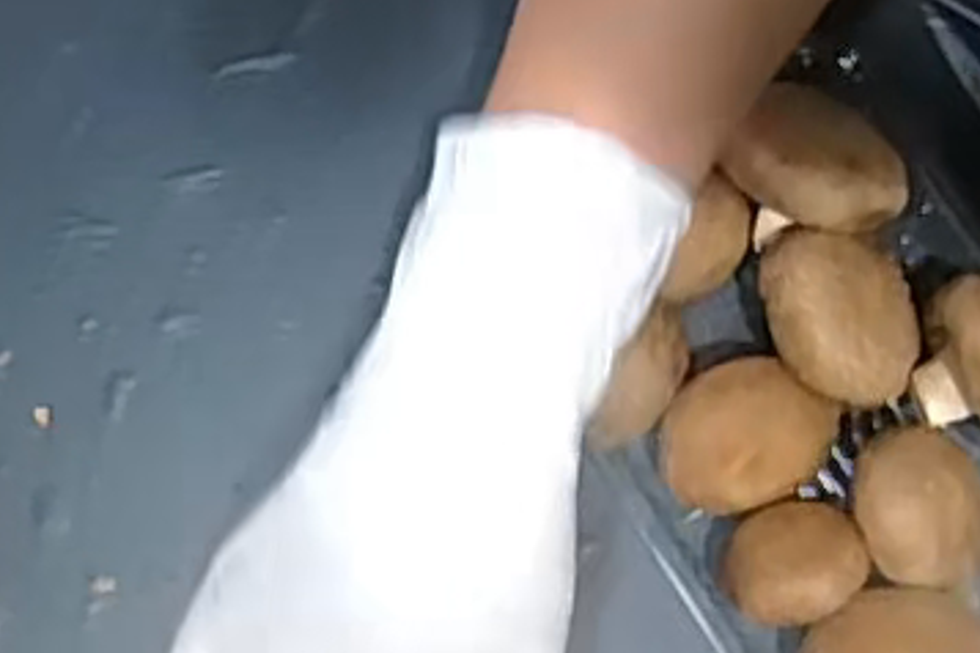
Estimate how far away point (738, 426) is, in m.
0.400
